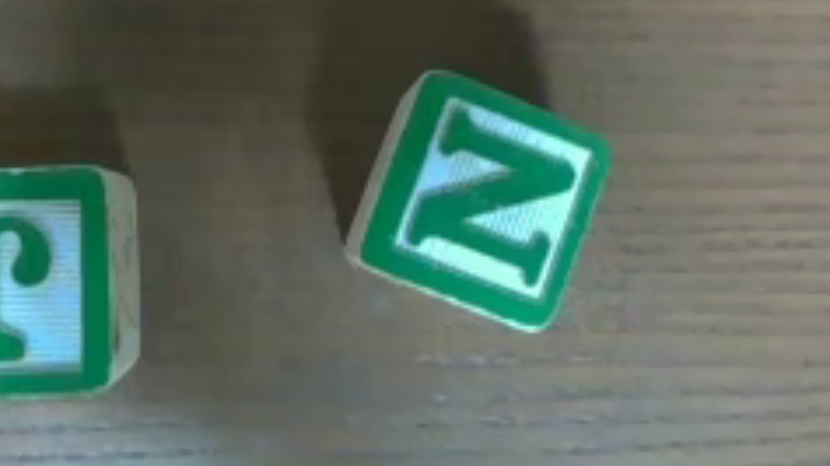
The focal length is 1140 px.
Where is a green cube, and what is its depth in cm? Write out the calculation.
Pixel: (481, 201)
Endpoints: (376, 158), (582, 238)
Size in the image = √((582 - 376)² + (238 - 158)²) = 221 px
Real size ≈ 3.1 cm
Distance from the camera = focal length · real size / size in the image = 1140 · 3.1 / 221 = 16.0 cm
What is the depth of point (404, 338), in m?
0.186
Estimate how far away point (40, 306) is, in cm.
14.9
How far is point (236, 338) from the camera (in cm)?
18.3
